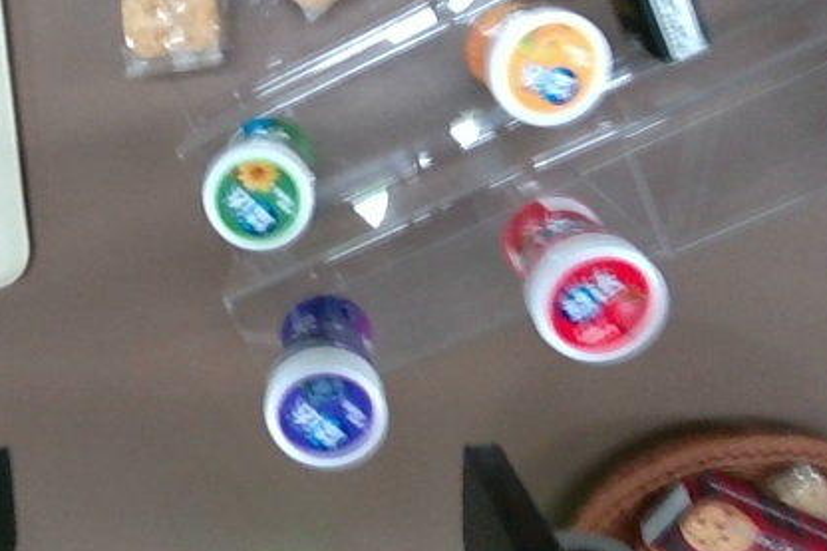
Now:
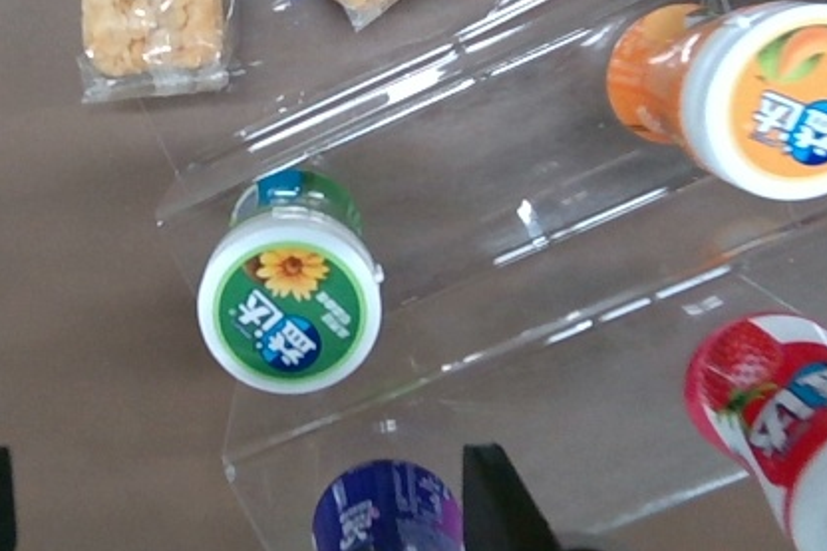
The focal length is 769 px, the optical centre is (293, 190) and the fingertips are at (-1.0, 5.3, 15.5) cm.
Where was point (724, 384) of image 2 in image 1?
[520, 237]
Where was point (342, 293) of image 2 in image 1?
[288, 188]
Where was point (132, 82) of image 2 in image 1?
[158, 62]
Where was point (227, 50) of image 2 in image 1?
[223, 38]
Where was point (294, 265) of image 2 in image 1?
[259, 172]
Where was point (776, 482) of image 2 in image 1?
[526, 280]
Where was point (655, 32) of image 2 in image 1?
[488, 23]
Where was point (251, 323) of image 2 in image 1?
[235, 207]
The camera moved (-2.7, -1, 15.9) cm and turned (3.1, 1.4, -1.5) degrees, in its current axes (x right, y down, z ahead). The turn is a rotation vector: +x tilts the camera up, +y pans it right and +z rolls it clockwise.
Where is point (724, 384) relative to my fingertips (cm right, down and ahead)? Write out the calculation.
Match in image 1: (520, 237)
Lens distortion: small
Without the rotation = (520, 237) rotated by (-3.1, -1.4, 1.5) degrees = (499, 284)
Disparity in x = 499 - 724 = -225 px
Pixels from centre = 499 - 293 = 206 px
Depth = (focal length × move right - pixels from centre × move ahead) / disparity = (769 × (-2.7) - 206 × 15.9) / (-225) = (-2076.3 - 3275.4) / (-225) = -5351.7 / (-225) = 23.8 cm
Right of the camera ≈ 13.5 cm
Down from the camera ≈ 6.1 cm
Offset = (right, down, depth) - fingertips = (13.5, 6.1, 23.8) - (-1.0, 5.3, 15.5) = (14.5, 0.8, 8.3) cm
Would closing now pinch that exact spot? no
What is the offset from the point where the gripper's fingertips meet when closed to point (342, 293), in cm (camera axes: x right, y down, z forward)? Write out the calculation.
Match in image 1: (288, 188)
Lens distortion: small
Without the rotation = (288, 188) rotated by (-3.1, -1.4, 1.5) degrees = (269, 229)
Disparity in x = 269 - 342 = -73 px
Pixels from centre = 269 - 293 = -24 px
Depth = (focal length × move right - pixels from centre × move ahead) / disparity = (769 × (-2.7) - (-24) × 15.9) / (-73) = (-2076.3 - (-381.6)) / (-73) = -1694.7 / (-73) = 23.2 cm
Right of the camera = (x - centre x) × depth / focal length = (342 - 293) × 23.2 / 769 = 1.5 cm
Down from the camera = (y - centre y) × depth / focal length = (293 - 190) × 23.2 / 769 = 3.1 cm
Offset = (right, down, depth) - fingertips = (1.5, 3.1, 23.2) - (-1.0, 5.3, 15.5) = (2.5, -2.2, 7.7) cm
Would closing now pinch that exact spot? no
